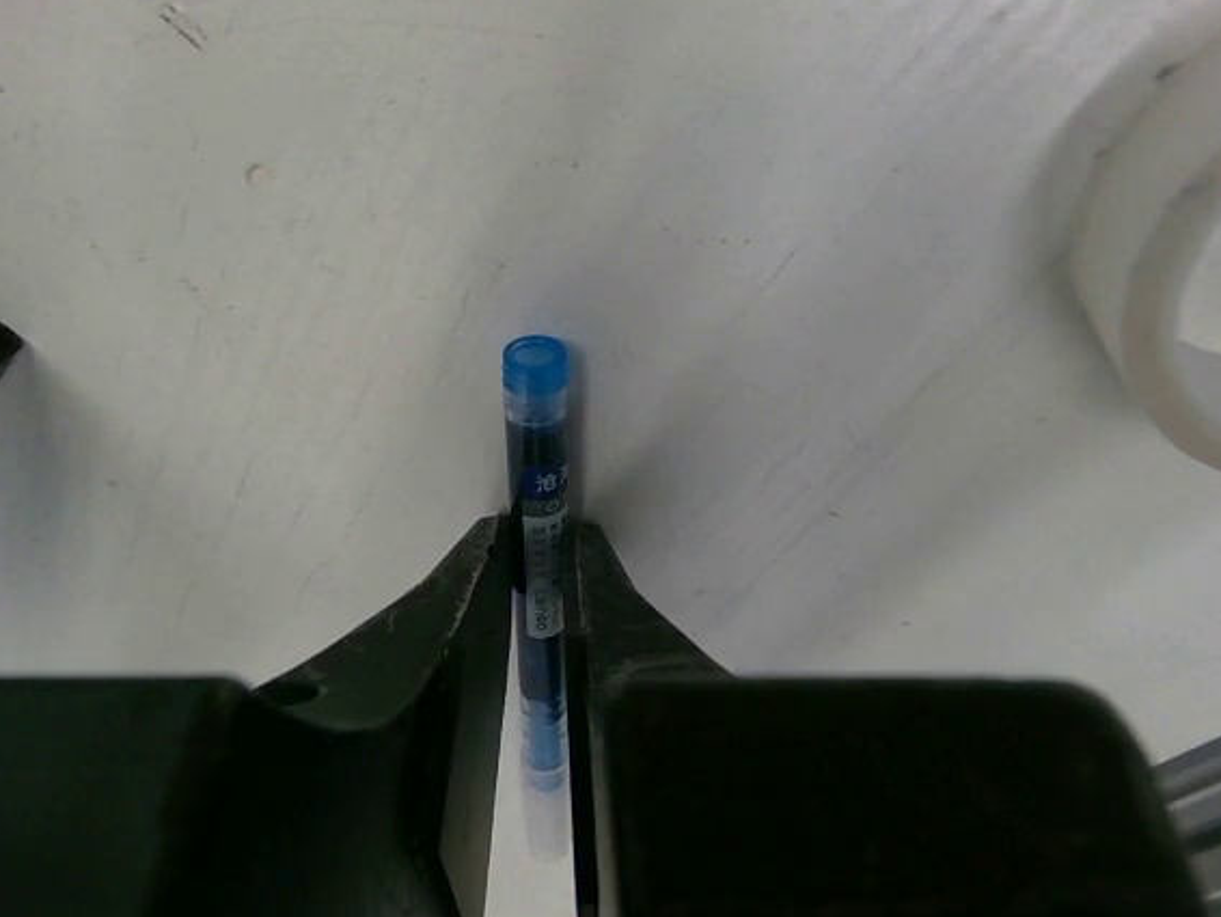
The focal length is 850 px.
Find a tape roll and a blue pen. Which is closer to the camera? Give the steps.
Tape roll: pixel (1187, 162), depth ≈ 8.1 cm
Blue pen: pixel (531, 361), depth ≈ 12.2 cm
Compare the depths: 8.1 < 12.2
Answer: tape roll
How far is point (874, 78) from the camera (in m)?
0.10
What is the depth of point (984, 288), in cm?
10.9
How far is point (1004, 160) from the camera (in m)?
0.10
